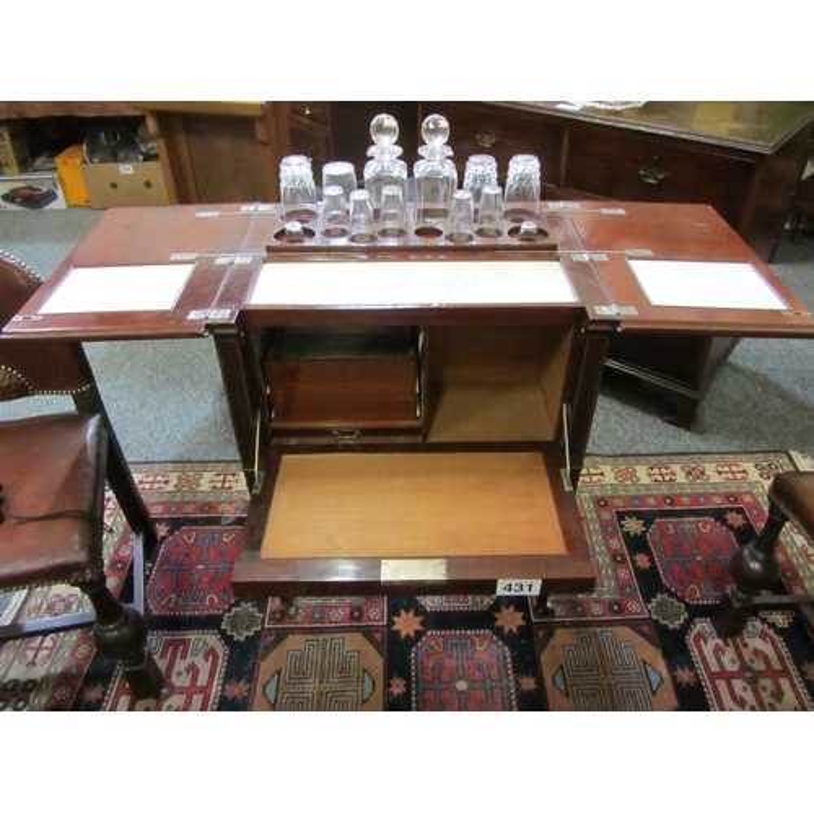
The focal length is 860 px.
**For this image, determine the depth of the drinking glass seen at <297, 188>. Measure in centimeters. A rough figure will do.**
approx. 174 cm

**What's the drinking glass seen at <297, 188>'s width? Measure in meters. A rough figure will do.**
approx. 0.07 m

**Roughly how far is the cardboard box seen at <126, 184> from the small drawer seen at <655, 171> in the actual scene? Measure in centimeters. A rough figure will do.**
approx. 220 cm

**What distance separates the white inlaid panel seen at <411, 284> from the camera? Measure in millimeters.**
approx. 1552 mm

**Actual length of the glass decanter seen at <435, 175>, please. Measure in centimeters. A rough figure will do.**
approx. 22 cm

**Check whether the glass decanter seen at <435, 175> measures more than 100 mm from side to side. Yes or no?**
no

